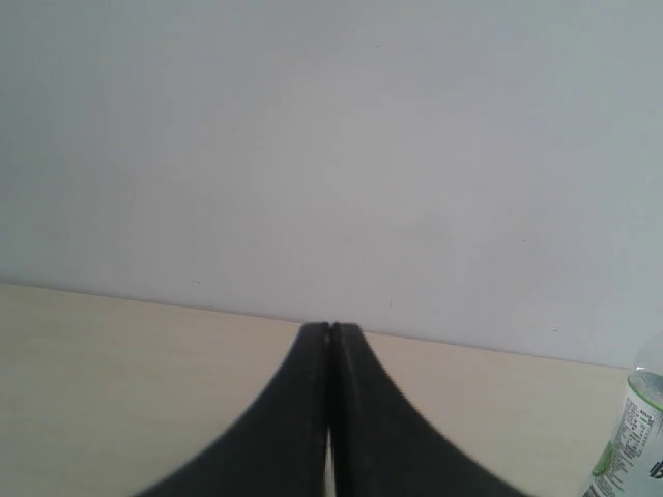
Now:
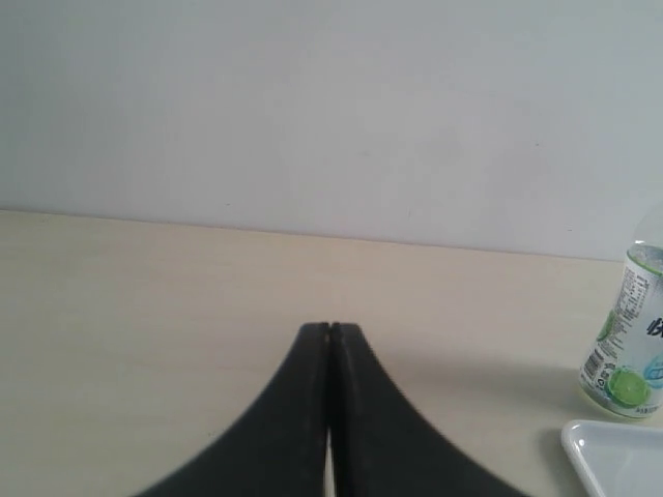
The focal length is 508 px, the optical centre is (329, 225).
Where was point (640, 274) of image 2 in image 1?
[644, 409]
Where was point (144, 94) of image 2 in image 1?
[117, 161]
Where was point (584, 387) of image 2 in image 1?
out of view
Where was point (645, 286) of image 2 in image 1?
[649, 423]
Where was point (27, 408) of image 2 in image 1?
out of view
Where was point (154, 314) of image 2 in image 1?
[97, 415]
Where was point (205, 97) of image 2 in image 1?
[183, 169]
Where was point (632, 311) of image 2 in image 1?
[634, 448]
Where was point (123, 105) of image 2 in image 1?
[93, 170]
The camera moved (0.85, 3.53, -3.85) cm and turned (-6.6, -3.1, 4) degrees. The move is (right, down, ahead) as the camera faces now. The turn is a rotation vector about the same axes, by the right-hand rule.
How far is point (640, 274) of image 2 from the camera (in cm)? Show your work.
In image 1: (644, 409)
Lens distortion: small
Corrected for the turn = (644, 409) rotated by (6.6, 3.1, -4) degrees = (683, 327)
Parallax in y = 327 - 274 = 53 px
Pixels from centre = 327 - 225 = 102 px
Depth = (focal length · move down - pixels from centre · move ahead) / parallax = (508 · 3.53 - 102 · (-3.85)) / 53 = (1793.24 - (-392.7)) / 53 = 2185.94 / 53 = 41.2 cm
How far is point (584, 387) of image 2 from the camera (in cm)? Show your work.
In image 1: out of view, so can't triangulate
Depth ≈ 47.1 cm
